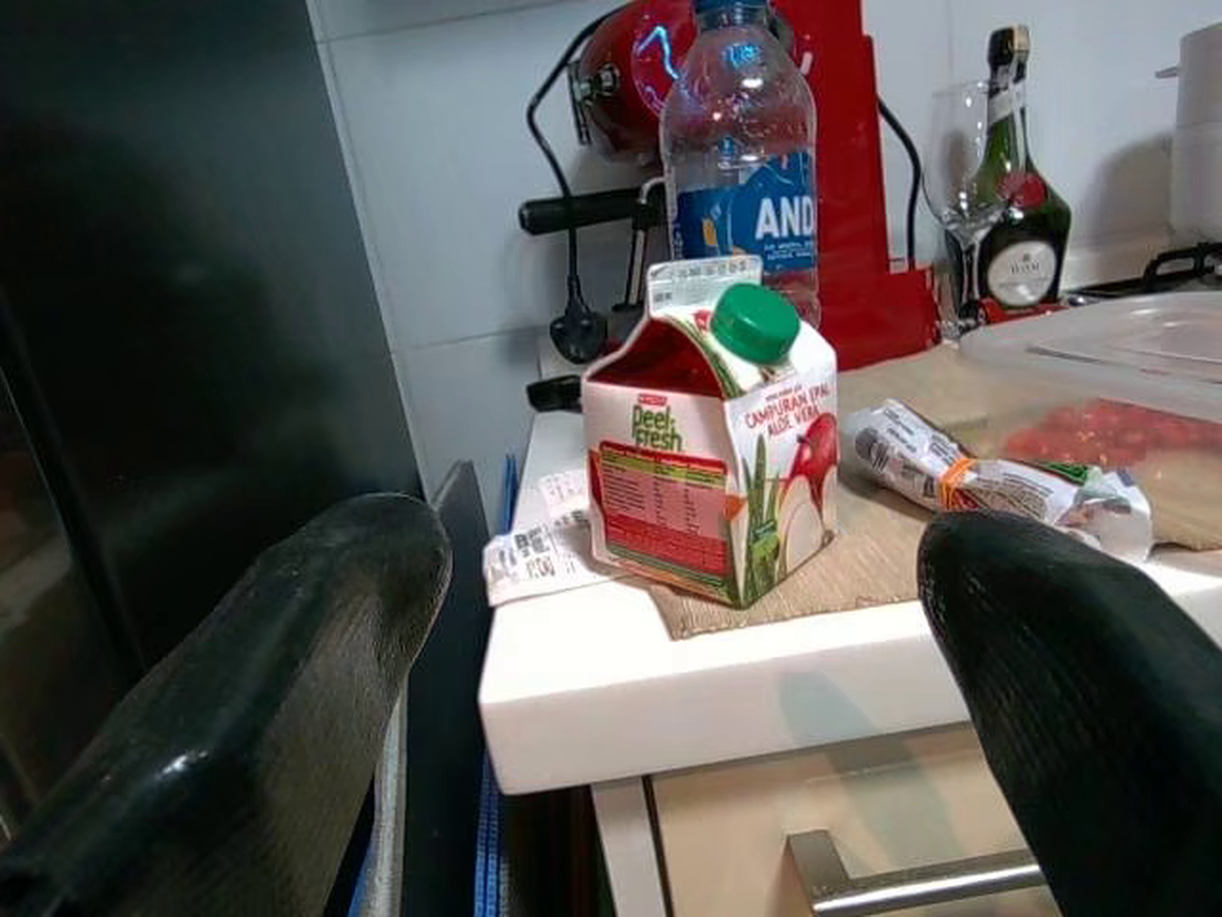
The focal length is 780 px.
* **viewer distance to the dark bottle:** 65.2 cm
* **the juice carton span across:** 8.5 cm
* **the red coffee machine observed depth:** 50.9 cm
